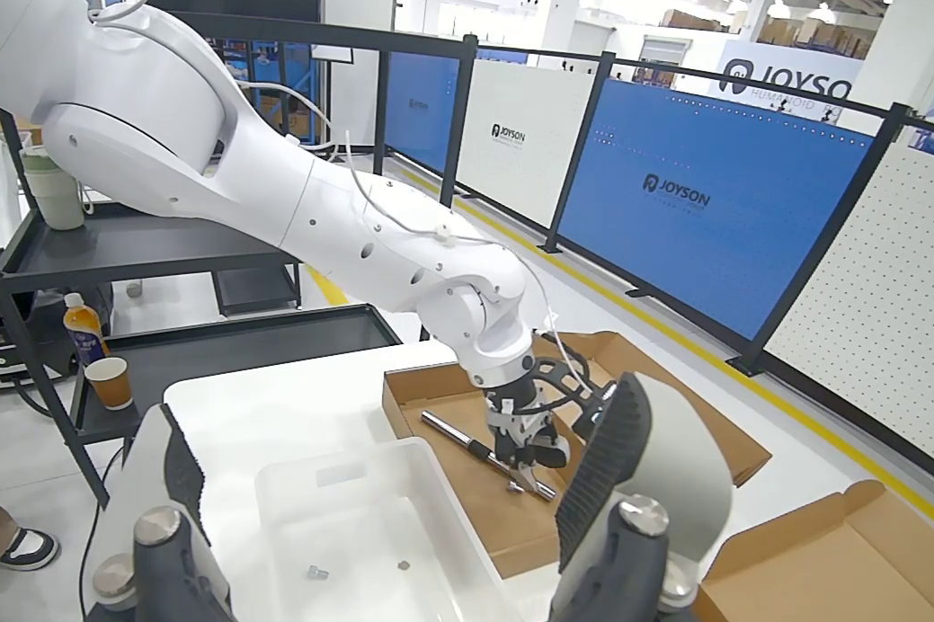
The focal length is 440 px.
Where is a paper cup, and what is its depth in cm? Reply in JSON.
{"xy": [104, 375], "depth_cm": 77.3}
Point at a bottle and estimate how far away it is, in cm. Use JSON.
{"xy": [81, 319], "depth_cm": 79.0}
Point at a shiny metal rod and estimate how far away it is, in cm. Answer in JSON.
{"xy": [428, 418], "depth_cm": 63.5}
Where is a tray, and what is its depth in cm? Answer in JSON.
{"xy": [173, 355], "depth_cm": 92.1}
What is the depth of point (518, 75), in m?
2.52
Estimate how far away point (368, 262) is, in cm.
36.8
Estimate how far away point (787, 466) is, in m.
1.35
